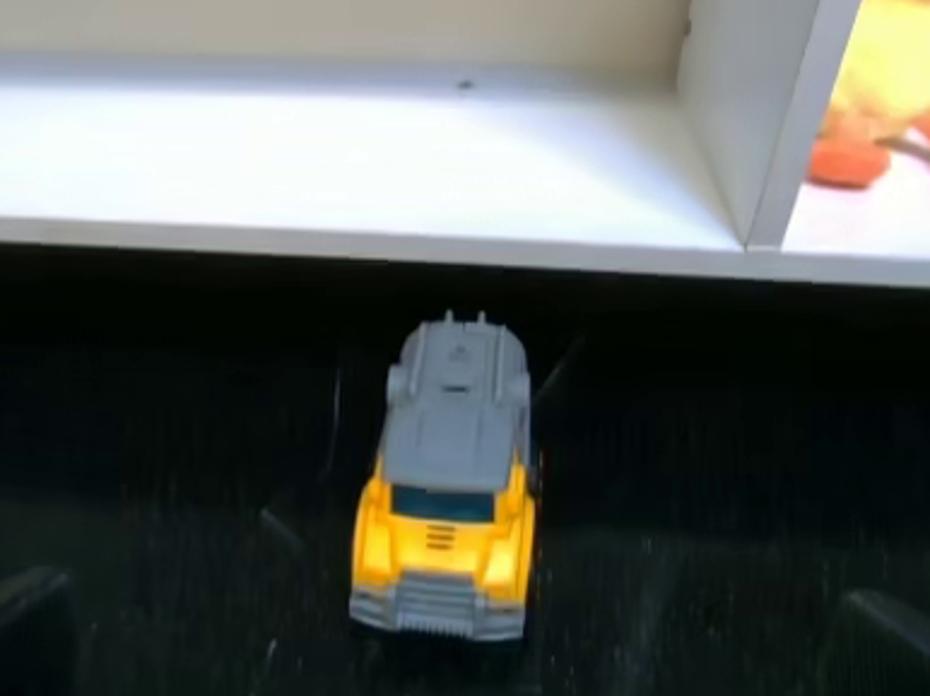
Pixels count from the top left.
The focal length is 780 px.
Carrying the yellow truck to the yellow duck plush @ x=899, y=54 means a horizontal move to the right in the frame.
Vertical direction in the photo, the yellow truck to the yellow duck plush: up.
